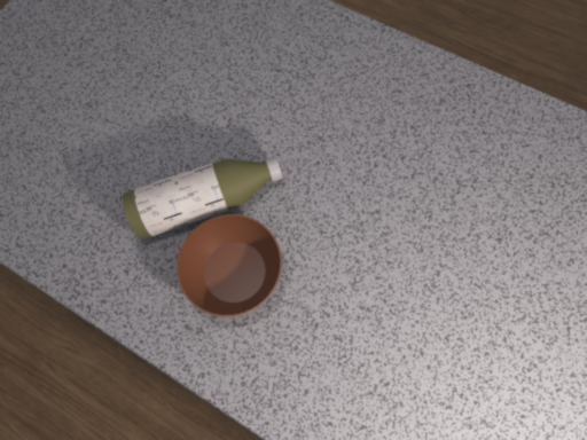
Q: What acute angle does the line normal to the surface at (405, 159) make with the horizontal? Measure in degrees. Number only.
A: 90
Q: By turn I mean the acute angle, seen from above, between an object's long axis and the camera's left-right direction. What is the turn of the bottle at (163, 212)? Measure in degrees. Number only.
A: 19
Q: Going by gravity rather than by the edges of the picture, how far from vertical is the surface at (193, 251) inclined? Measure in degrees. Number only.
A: 29
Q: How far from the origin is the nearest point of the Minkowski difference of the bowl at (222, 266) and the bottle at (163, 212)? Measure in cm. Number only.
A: 1.4
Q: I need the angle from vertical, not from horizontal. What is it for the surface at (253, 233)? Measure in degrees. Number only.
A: 31
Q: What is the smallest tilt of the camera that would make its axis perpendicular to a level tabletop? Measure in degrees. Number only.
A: 20
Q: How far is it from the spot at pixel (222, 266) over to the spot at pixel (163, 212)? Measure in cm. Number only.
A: 9.7
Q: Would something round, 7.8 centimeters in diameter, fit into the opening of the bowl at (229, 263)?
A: yes
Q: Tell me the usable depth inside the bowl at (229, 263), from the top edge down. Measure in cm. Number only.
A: 3.7
